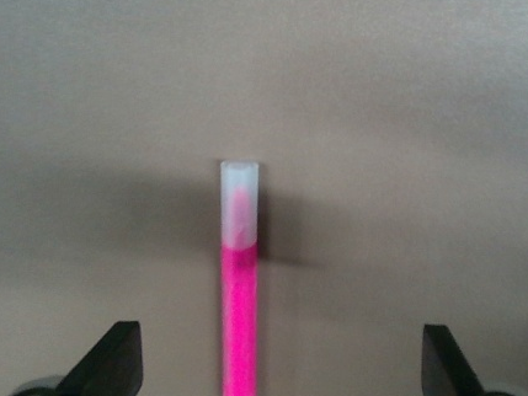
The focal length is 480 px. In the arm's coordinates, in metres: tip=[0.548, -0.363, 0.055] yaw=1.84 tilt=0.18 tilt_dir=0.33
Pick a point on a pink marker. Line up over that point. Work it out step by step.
Pink marker: pixel (239, 297)
Going straight down, the gripper lands at: (288, 276)
Offset right in the picture: about -0.021 m
Offset up in the picture: about -0.006 m
Picture right, in the arm's axes = (cos(yaw), sin(yaw)) = (cos(1.84), sin(1.84)) = (-0.266, 0.964)
Picture up, in the arm's axes = (-sin(yaw), cos(yaw)) = (-0.964, -0.266)
Move = offset right * picture right + offset up * picture up = -0.021 * (-0.266, 0.964) + (-0.006) * (-0.964, -0.266) = (0.011, -0.019) m
New position = tip + move = (0.548, -0.363) + (0.011, -0.019) = (0.559, -0.382) m
Length of the move = sqrt(0.011^2 + (-0.019)^2) = 0.022 m
Lined up before moving (within 0.02 m)? 0.022 >= 0.02, so no
